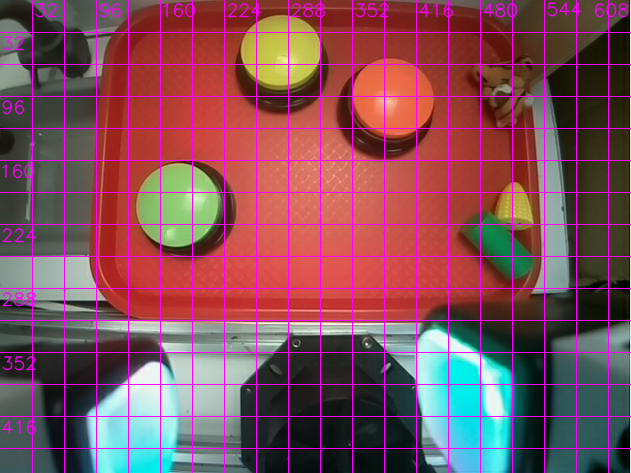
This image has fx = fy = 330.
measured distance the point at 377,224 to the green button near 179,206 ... 17.1 cm
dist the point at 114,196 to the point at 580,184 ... 43.8 cm
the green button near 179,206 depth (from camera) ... 25.9 cm
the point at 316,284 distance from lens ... 29.0 cm
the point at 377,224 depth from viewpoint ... 29.5 cm
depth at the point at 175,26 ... 31.0 cm
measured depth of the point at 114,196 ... 29.2 cm
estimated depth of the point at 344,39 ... 31.1 cm
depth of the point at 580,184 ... 28.7 cm
